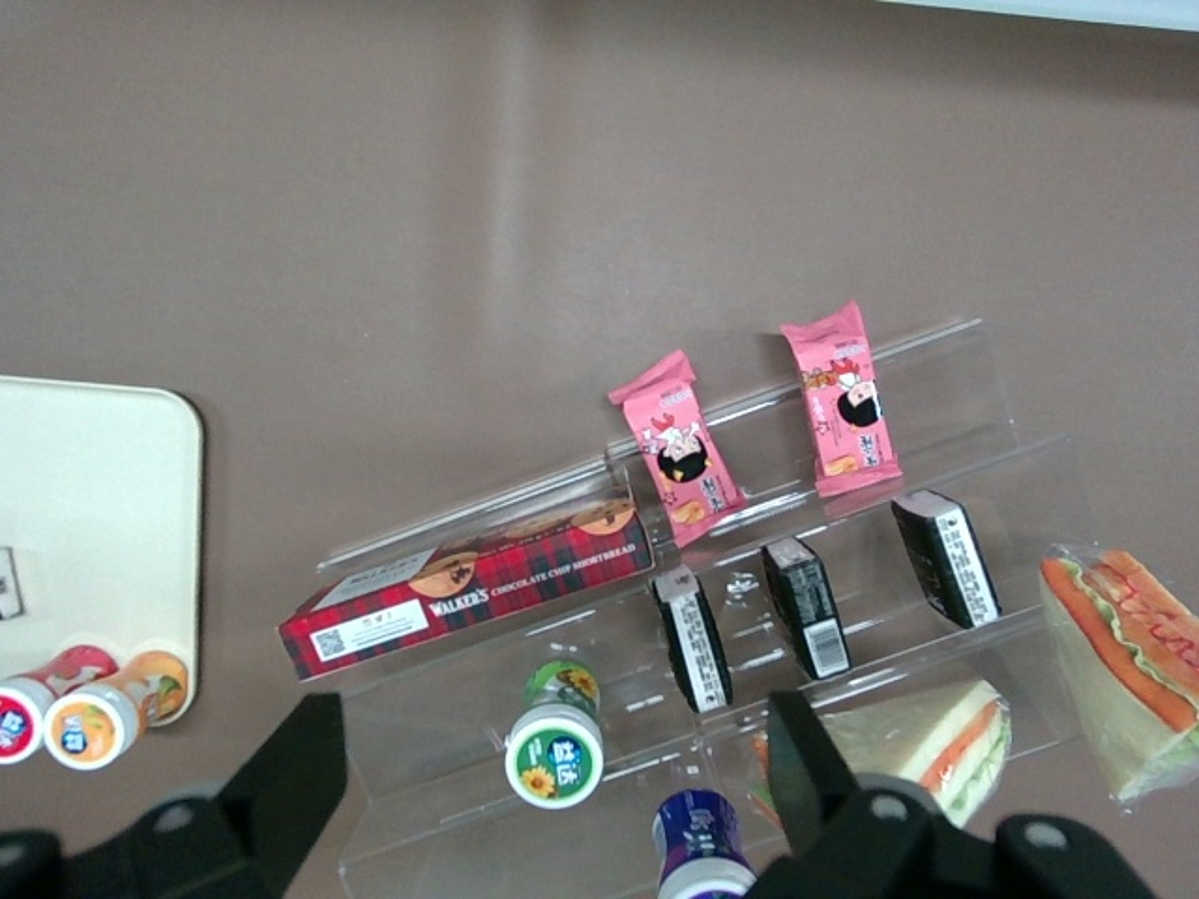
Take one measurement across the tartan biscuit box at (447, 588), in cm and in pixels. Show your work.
True span ≈ 23.6 cm
Edges: (284, 641), (641, 526)
Span in pixels = √((641 − 284)² + (641 − 526)²) = 375 px
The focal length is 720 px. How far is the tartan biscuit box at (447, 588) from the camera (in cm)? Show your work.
Distance from the camera = focal length × true span ÷ span in pixels = 720 × 23.6 ÷ 375 = 45.3 cm
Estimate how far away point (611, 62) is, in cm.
52.4
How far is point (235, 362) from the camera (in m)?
0.547
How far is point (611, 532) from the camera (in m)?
0.448
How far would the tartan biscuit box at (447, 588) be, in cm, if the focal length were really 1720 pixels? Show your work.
Distance from the camera = focal length × true span ÷ span in pixels = 1720 × 23.6 ÷ 375 = 108.2 cm
